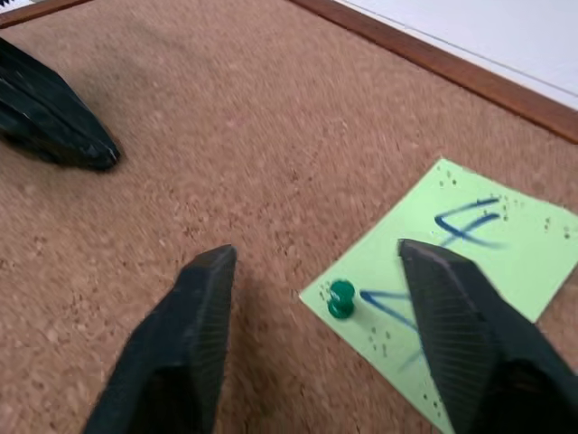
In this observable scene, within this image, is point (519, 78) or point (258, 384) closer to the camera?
point (258, 384)

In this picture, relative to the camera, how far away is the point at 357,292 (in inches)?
4.22

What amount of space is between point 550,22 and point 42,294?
307 mm

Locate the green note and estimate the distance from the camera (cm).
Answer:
(411, 235), 11.8 cm

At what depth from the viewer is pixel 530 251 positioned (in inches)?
4.38

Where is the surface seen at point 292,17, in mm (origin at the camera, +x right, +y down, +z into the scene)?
(4, -121, 213)

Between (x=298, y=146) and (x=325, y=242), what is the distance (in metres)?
0.05

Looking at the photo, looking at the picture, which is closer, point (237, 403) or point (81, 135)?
point (237, 403)

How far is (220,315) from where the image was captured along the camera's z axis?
3.51 inches

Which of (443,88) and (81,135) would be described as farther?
(443,88)

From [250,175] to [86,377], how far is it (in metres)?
0.08

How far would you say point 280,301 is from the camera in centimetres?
10.7

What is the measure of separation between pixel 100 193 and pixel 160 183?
0.074 ft

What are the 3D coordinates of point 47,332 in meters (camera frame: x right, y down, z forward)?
(-0.070, 0.034, 0.103)

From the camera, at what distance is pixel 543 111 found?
0.15m

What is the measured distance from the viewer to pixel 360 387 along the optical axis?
0.09 m

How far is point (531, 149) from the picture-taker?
0.14 meters

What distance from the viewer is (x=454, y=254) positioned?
0.09m
